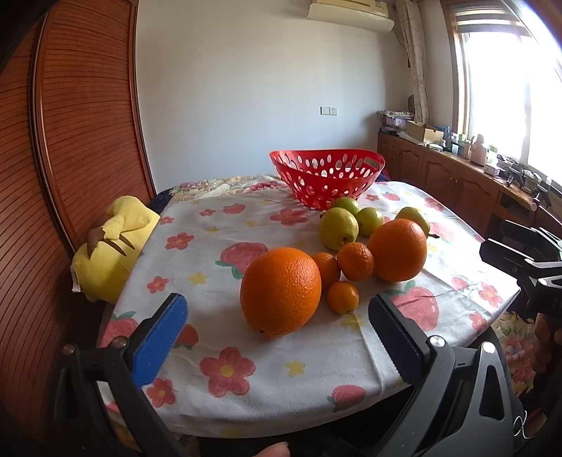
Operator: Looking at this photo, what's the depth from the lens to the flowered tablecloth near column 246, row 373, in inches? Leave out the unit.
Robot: 6.7
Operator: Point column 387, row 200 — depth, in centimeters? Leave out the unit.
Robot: 46.4
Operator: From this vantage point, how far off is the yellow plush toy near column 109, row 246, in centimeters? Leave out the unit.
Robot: 42.6
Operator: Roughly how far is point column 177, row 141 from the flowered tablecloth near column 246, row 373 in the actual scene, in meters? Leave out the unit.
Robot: 2.218
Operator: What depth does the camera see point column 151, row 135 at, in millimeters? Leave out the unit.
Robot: 1761
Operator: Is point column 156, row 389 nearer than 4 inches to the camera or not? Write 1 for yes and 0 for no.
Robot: 0
